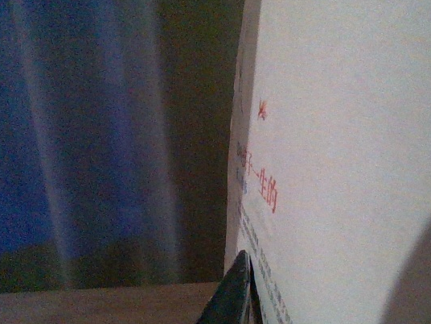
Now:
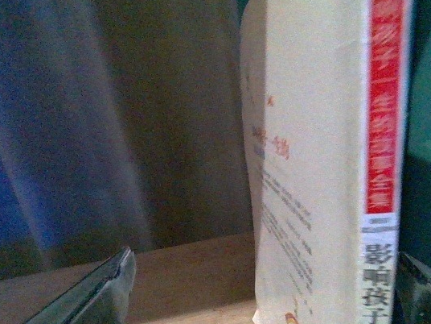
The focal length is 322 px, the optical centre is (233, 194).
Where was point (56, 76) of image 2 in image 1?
[109, 87]
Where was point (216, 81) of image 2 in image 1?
hidden
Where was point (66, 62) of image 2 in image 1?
[121, 75]
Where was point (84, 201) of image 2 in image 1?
[115, 216]
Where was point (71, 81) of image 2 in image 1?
[123, 94]
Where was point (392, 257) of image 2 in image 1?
moved
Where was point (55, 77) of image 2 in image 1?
[108, 89]
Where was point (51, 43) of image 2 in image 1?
[109, 55]
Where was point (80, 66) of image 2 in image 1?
[133, 80]
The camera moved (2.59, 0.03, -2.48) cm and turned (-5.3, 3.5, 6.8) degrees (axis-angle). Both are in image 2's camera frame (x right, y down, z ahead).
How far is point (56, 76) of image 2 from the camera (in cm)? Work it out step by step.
Same point in image 1: (109, 87)
Lens distortion: small
Without the rotation = (109, 87) rotated by (5.3, -3.5, -6.8) degrees = (67, 67)
Shift in x = 67 − 56 = 11 px
Pixels from centre = 67 − 233 = -166 px
Depth = (focal length × move right − pixels from centre × move ahead) / shift = (322 × 2.59 − (-166) × (-2.48)) / 11 = (833.98 − 411.68) / 11 = 422.3 / 11 = 38.4 cm
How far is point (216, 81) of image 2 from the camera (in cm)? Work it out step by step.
Same point in image 1: hidden, so can't triangulate
Estimated depth ≈ 41.1 cm
